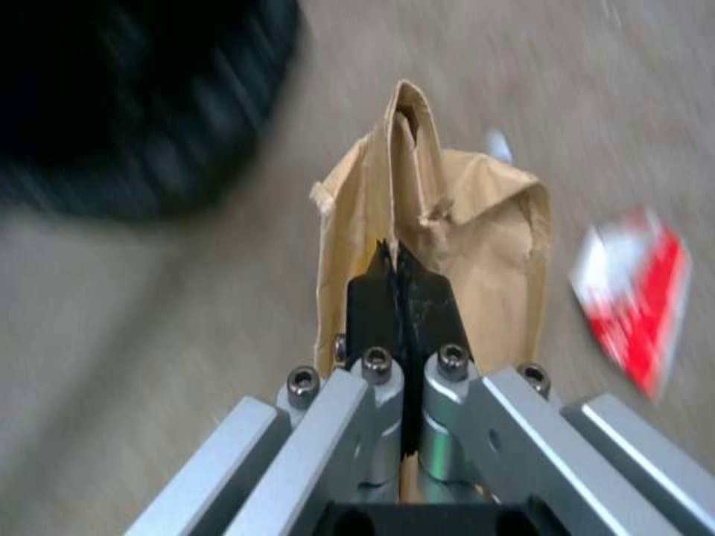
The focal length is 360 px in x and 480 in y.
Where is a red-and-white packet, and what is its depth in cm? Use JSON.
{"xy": [634, 265], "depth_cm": 41.6}
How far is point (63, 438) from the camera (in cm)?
41.7
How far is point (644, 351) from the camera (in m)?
0.39
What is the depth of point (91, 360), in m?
0.45
